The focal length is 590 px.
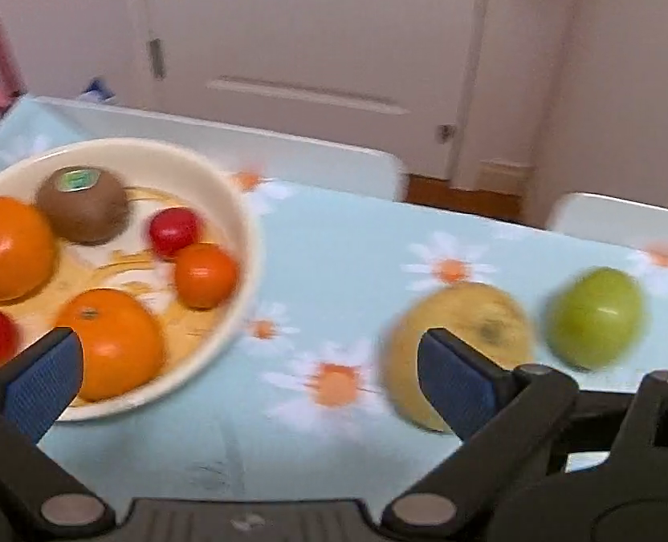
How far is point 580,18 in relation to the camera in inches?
40.19

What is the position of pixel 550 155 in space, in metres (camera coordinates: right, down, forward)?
(0.469, -0.234, 1.211)

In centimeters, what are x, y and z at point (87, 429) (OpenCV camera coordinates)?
(-12.1, 8.3, 27.7)

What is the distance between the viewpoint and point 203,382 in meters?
0.301

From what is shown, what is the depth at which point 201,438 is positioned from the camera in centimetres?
28.2

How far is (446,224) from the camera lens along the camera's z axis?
374 millimetres

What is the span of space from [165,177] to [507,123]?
3.675ft

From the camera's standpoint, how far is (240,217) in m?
0.330

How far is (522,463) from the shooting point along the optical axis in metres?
0.072

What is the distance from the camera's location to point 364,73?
1300 millimetres

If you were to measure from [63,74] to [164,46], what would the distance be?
31.2 cm

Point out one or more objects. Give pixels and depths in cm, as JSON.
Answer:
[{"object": "plate", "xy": [247, 263], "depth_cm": 31.0}, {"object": "yellow fruit", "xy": [478, 318], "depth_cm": 26.3}]

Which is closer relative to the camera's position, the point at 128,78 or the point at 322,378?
the point at 322,378

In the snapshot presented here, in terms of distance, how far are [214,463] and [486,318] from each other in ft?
0.469

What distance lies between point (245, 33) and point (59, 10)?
0.431 meters

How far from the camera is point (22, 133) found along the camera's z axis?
1.193ft

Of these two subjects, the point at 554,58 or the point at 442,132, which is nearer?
the point at 554,58
